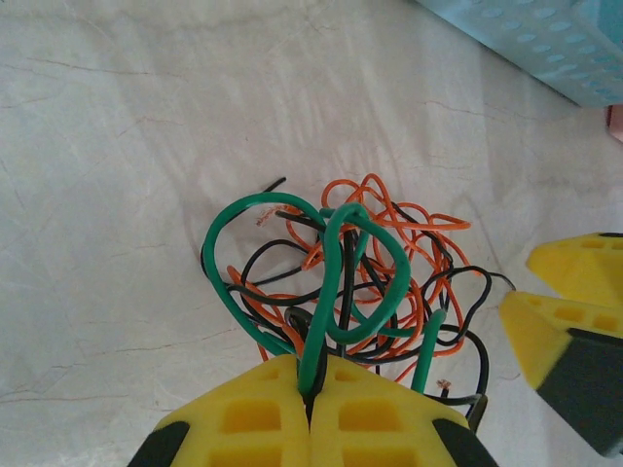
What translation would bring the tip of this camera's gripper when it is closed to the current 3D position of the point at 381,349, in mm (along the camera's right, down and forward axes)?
(28, 9, 54)

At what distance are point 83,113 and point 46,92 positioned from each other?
0.034 ft

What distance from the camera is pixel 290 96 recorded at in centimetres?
15.0

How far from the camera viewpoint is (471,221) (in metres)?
0.212

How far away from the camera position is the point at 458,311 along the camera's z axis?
0.204 m

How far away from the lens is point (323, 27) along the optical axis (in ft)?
0.513

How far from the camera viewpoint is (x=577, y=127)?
269mm

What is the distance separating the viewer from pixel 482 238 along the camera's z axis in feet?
0.711

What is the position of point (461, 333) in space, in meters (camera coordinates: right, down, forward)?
(0.084, 0.053, 0.204)

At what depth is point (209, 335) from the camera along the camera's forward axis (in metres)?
0.138

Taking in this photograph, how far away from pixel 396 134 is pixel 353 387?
0.135m

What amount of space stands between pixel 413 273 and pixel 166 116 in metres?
0.131

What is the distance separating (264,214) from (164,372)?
66 mm

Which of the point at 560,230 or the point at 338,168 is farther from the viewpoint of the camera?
the point at 560,230

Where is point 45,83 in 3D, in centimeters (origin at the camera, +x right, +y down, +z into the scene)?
(-7.5, -4.4, 10.9)

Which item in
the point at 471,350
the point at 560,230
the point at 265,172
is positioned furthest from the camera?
the point at 560,230

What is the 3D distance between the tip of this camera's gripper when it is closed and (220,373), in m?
0.060

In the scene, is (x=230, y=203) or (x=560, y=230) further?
(x=560, y=230)

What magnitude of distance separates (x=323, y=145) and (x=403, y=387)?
0.108 m

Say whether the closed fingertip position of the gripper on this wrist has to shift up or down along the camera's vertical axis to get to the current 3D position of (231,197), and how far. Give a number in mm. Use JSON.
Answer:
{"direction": "up", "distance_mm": 49}

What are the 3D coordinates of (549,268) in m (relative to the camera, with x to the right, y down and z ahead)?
(0.136, 0.019, 0.211)

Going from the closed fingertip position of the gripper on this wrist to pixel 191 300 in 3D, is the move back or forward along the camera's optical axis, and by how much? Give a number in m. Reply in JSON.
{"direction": "forward", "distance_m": 0.041}

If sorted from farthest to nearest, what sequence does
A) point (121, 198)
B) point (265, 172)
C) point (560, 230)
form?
point (560, 230) → point (265, 172) → point (121, 198)

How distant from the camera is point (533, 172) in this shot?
0.241 meters

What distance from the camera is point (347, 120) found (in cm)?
16.4

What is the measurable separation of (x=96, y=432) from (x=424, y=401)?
0.349ft

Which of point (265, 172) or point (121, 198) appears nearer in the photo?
point (121, 198)
